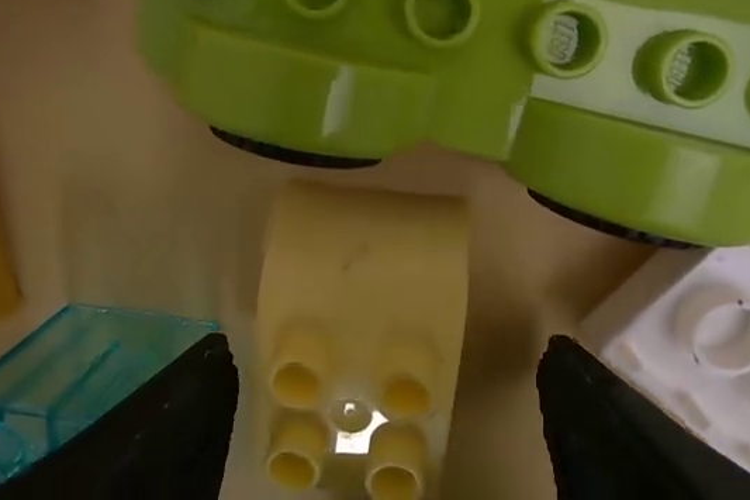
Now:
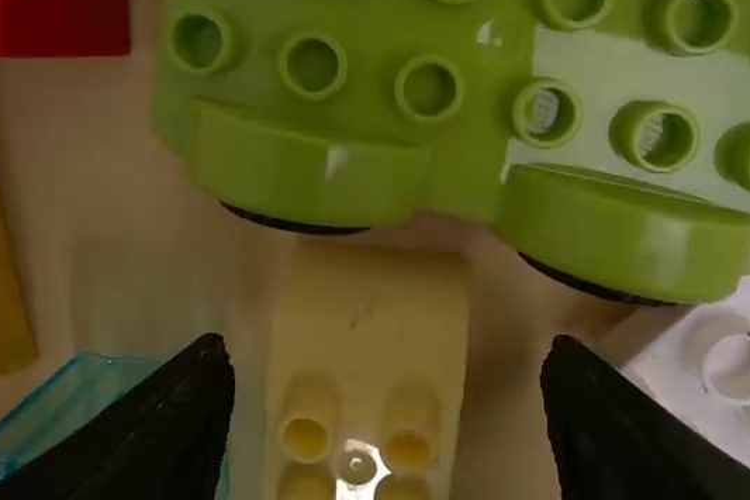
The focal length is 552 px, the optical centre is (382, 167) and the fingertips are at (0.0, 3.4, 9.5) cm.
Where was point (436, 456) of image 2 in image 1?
[434, 402]
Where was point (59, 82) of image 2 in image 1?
[35, 13]
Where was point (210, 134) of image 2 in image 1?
[204, 54]
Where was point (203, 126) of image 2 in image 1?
[196, 45]
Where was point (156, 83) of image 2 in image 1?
[145, 1]
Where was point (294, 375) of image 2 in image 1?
[285, 319]
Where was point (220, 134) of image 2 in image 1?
[214, 54]
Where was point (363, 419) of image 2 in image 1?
[357, 364]
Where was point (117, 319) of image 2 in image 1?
[107, 267]
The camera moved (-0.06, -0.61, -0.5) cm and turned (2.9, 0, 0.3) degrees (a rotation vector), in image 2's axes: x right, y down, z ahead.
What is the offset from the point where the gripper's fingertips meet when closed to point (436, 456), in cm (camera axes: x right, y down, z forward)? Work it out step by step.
Same point in image 1: (434, 402)
Lens distortion: small
With the camera's turn undone = (434, 402) rotated by (-2.9, 0, -0.3) degrees = (437, 435)
Parallax in y = 435 - 456 = -21 px
Pixels from centre = 435 - 167 = 268 px
Depth = (focal length × move down - pixels from centre × move ahead) / parallax = (552 × (-0.61) - 268 × (-0.5)) / (-21) = (-336.72 - (-134)) / (-21) = -202.72 / (-21) = 9.7 cm
Right of the camera = (x - centre x) × depth / focal length = (436 - 382) × 9.7 / 552 = 0.9 cm
Down from the camera = (y - centre y) × depth / focal length = (456 - 167) × 9.7 / 552 = 5.1 cm
Offset = (right, down, depth) - fingertips = (0.9, 5.1, 9.7) - (0.0, 3.4, 9.5) = (0.9, 1.7, 0.2) cm
Between the fingers? maybe
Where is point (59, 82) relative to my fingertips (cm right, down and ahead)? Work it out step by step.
Same point in image 1: (35, 13)
Lens distortion: small
With the camera's turn undone = (35, 13) rotated by (-2.9, 0, -0.3) degrees = (39, 45)
Parallax in y = 45 - 82 = -37 px
Pixels from centre = 45 - 167 = -122 px
Depth = (focal length × move down - pixels from centre × move ahead) / parallax = (552 × (-0.61) - (-122) × (-0.5)) / (-37) = (-336.72 - 61) / (-37) = -397.72 / (-37) = 10.7 cm
Right of the camera = (x - centre x) × depth / focal length = (59 - 382) × 10.7 / 552 = -6.3 cm
Down from the camera = (y - centre y) × depth / focal length = (82 - 167) × 10.7 / 552 = -1.6 cm
Offset = (right, down, depth) - fingertips = (-6.3, -1.6, 10.7) - (0.0, 3.4, 9.5) = (-6.3, -5.0, 1.2) cm
Between the fingers? no
